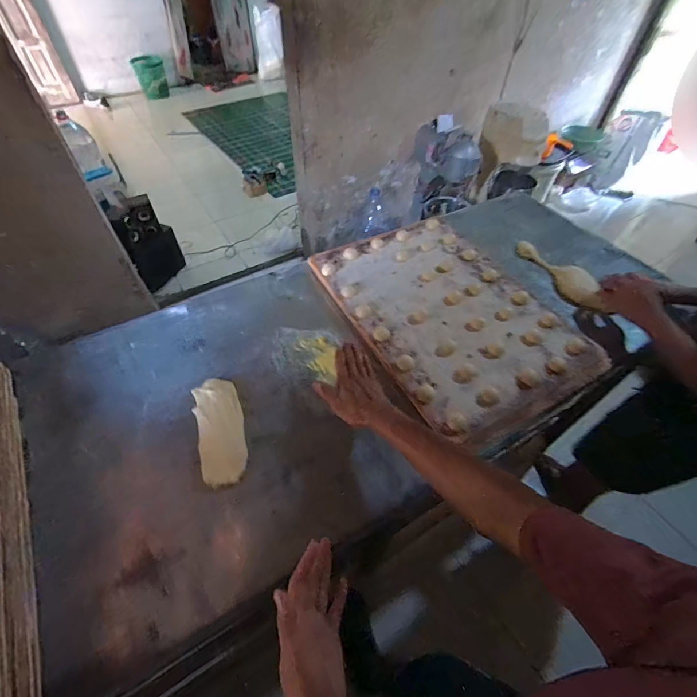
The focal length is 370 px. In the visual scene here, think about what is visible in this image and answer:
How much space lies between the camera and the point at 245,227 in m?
2.44

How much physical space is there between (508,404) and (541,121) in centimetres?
201.0

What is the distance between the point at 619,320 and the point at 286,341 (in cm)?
76.6

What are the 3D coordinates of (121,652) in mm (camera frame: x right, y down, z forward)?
(-293, 393, 477)

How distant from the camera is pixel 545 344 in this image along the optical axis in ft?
2.57

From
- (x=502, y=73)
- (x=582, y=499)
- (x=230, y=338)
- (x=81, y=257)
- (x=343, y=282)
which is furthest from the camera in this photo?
(x=502, y=73)

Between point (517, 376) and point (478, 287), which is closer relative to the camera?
point (517, 376)

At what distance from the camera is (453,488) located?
49.4cm

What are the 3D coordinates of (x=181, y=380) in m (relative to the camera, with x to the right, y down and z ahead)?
(-0.335, 0.064, 0.739)

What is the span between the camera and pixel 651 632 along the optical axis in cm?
28.1

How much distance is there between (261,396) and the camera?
72.2cm

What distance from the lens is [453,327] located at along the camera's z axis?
81.5 cm

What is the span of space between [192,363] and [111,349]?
0.17 metres

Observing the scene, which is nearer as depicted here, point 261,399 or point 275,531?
point 275,531

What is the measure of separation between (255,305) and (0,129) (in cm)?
124.7

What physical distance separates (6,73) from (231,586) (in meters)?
1.70

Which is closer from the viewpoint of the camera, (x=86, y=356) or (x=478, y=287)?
(x=86, y=356)

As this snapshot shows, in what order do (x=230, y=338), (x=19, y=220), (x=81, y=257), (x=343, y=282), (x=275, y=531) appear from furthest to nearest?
1. (x=81, y=257)
2. (x=19, y=220)
3. (x=343, y=282)
4. (x=230, y=338)
5. (x=275, y=531)

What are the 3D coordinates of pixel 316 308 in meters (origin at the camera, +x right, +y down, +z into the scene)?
(-0.076, -0.095, 0.864)

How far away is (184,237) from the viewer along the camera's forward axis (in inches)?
93.14

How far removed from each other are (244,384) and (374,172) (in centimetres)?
177.0

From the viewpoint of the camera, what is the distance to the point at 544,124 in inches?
79.38

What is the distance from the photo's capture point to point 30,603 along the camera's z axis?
0.50 metres
